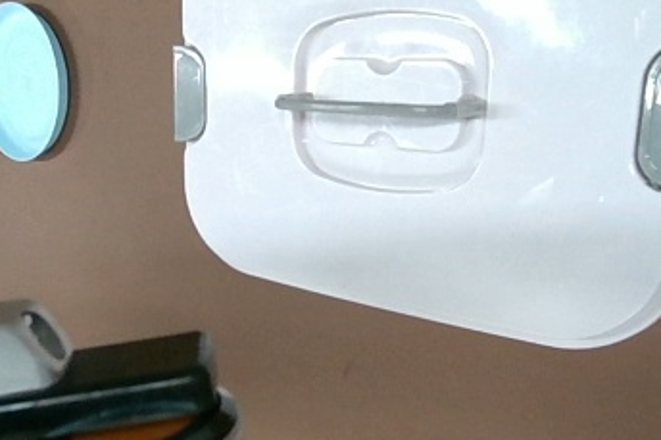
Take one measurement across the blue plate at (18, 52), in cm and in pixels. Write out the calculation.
Actual span ≈ 18.4 cm
Opposite edges: (21, 4), (21, 160)
Span in the image = 160 − 4 = 156 px
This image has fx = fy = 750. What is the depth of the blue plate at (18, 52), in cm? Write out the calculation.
Depth = focal length × actual span / span in the image = 750 × 18.4 / 156 = 88.5 cm
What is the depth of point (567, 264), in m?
0.37
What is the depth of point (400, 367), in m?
0.63
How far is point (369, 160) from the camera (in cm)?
43.0
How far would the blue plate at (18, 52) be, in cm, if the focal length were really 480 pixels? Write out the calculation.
Depth = focal length × actual span / span in the image = 480 × 18.4 / 156 = 56.6 cm
